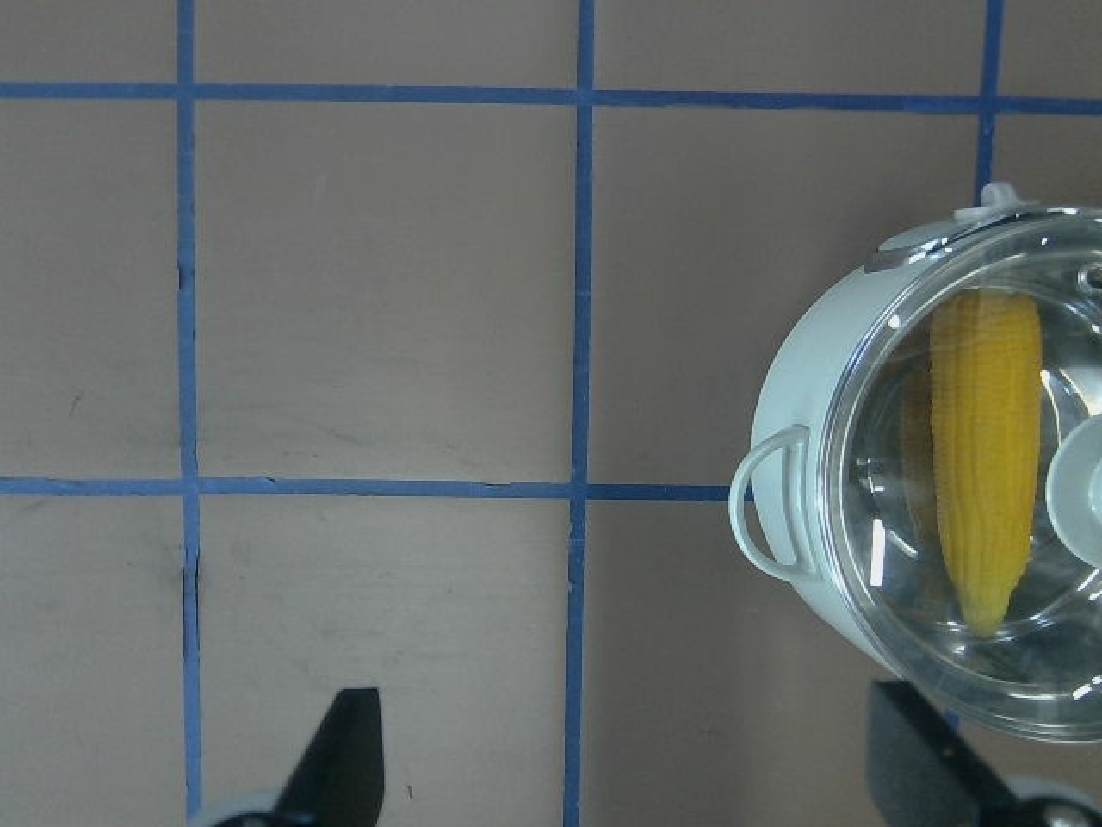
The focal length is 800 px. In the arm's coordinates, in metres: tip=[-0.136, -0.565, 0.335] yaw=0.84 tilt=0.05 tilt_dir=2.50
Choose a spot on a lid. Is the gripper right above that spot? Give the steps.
Lid: pixel (973, 378)
Spot straight below the gripper: (579, 481)
Gap right in the image ≈ 0.195 m
Gap up in the image ≈ 0.062 m
Image right, in the arm's axes = (cos(yaw), sin(yaw)) = (cos(0.84), sin(0.84)) = (0.667, 0.745)
Image up, in the arm's axes = (-sin(yaw), cos(yaw)) = (-0.745, 0.667)
Move = gap right × image right + gap up × image up = 0.195 × (0.667, 0.745) + 0.062 × (-0.745, 0.667) = (0.084, 0.187) m
Goal = tip + move = (-0.136, -0.565) + (0.084, 0.187) = (-0.052, -0.378) m
Length of the move = √(0.084² + 0.187²) = 0.205 m
Lined up (within 0.02 m)? 0.205 ≥ 0.02, so no
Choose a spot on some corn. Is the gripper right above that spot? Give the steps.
Corn: pixel (985, 331)
Spot straight below the gripper: (579, 481)
Gap right in the image ≈ 0.199 m
Gap up in the image ≈ 0.086 m
Image right, in the arm's axes = (cos(yaw), sin(yaw)) = (cos(0.84), sin(0.84)) = (0.667, 0.745)
Image up, in the arm's axes = (-sin(yaw), cos(yaw)) = (-0.745, 0.667)
Move = gap right × image right + gap up × image up = 0.199 × (0.667, 0.745) + 0.086 × (-0.745, 0.667) = (0.069, 0.206) m
Goal = tip + move = (-0.136, -0.565) + (0.069, 0.206) = (-0.067, -0.359) m
Length of the move = √(0.069² + 0.206²) = 0.217 m
Lined up (within 0.02 m)? 0.217 ≥ 0.02, so no
